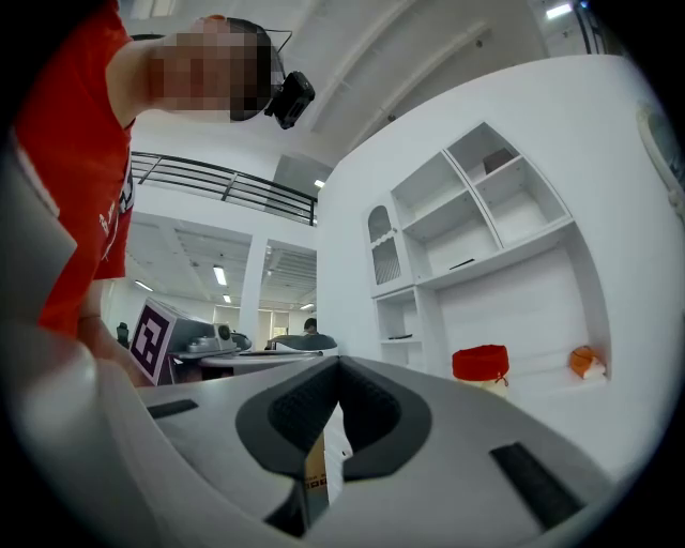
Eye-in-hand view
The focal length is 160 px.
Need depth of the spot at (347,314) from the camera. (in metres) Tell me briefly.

From where the picture was taken, the spot at (347,314) is about 1.531 metres away.

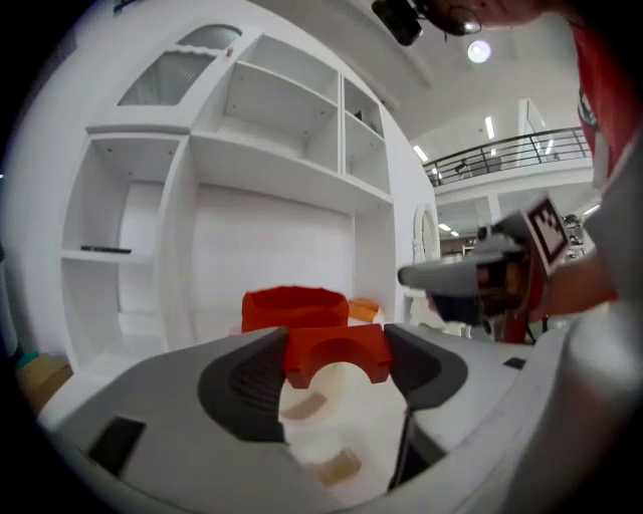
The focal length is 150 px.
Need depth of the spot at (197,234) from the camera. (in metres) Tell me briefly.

From where the picture was taken, the spot at (197,234) is about 0.391 metres away.

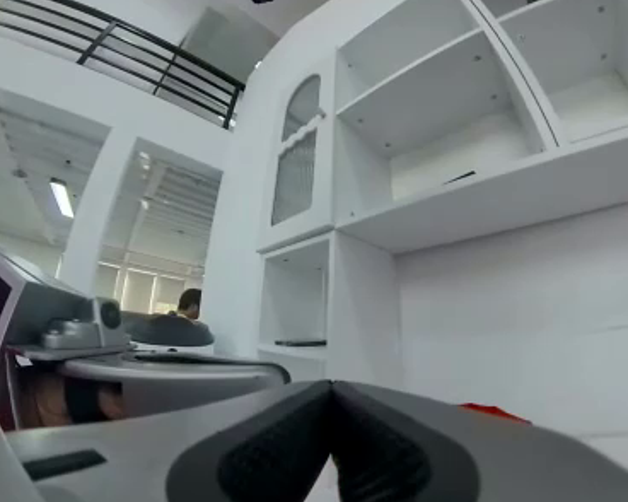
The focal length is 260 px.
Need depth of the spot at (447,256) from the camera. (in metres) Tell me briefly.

From where the picture was taken, the spot at (447,256) is about 0.536 metres away.

